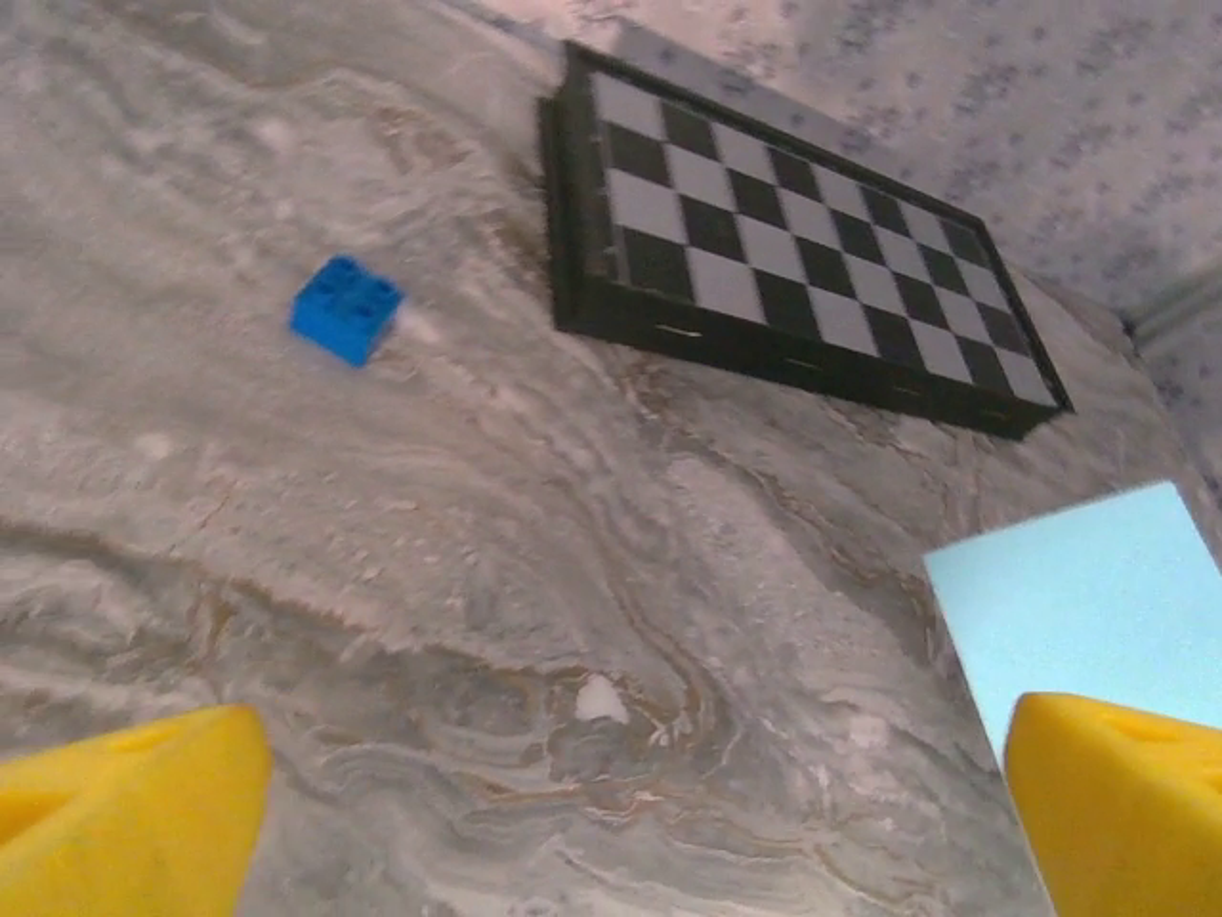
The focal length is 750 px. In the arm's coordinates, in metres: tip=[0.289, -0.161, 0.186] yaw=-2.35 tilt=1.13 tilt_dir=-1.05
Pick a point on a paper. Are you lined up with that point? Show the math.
Paper: at (1079, 612)
Going straight down, the gripper lands at: (343, 874)
Gap right in the picture ≈ 0.243 m
Gap up in the picture ≈ 0.095 m
Picture right, in the arm's axes = (cos(yaw), sin(yaw)) = (cos(-2.35), sin(-2.35)) = (-0.703, -0.711)
Picture up, in the arm's axes = (-sin(yaw), cos(yaw)) = (0.711, -0.703)
Move = gap right × picture right + gap up × picture up = 0.243 × (-0.703, -0.711) + 0.095 × (0.711, -0.703) = (-0.103, -0.240) m
Goal = tip + move = (0.289, -0.161) + (-0.103, -0.240) = (0.186, -0.401) m
Distance to move = √((-0.103)² + (-0.240)²) = 0.261 m
Lined up (within 0.02 m)? 0.261 ≥ 0.02, so no
